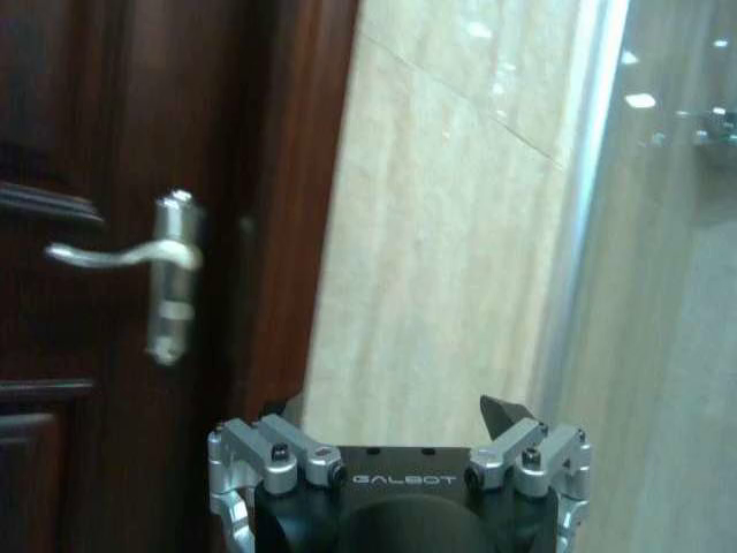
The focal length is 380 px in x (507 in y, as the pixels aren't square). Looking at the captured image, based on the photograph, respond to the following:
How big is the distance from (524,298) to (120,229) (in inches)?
25.20

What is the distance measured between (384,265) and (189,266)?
9.88 inches

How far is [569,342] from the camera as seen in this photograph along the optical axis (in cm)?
73.8

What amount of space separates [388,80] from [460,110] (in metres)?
0.131

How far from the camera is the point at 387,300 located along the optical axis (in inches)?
21.26

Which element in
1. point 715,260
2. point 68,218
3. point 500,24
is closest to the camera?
point 68,218

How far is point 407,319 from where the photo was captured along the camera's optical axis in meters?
0.565

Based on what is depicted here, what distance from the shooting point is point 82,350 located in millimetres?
437

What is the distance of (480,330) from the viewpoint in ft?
2.152

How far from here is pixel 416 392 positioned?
59.4 centimetres

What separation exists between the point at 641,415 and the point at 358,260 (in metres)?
0.534

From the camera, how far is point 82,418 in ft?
1.462

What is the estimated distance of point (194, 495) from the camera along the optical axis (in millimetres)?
520

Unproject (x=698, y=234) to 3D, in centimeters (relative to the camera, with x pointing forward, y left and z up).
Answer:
(67.7, -57.5, 5.8)

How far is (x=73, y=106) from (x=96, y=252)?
11.9 cm

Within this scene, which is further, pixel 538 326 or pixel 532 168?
pixel 538 326

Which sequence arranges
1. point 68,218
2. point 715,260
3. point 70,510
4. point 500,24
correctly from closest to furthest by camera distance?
point 68,218 → point 70,510 → point 500,24 → point 715,260

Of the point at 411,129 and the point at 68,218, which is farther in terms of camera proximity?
the point at 411,129

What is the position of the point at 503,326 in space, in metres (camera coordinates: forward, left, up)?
(0.688, -0.233, -0.065)

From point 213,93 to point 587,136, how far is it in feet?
2.201

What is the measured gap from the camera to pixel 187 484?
51.6 cm

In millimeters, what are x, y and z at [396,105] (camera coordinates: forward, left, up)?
(509, -29, 174)

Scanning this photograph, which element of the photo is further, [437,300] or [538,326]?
[538,326]
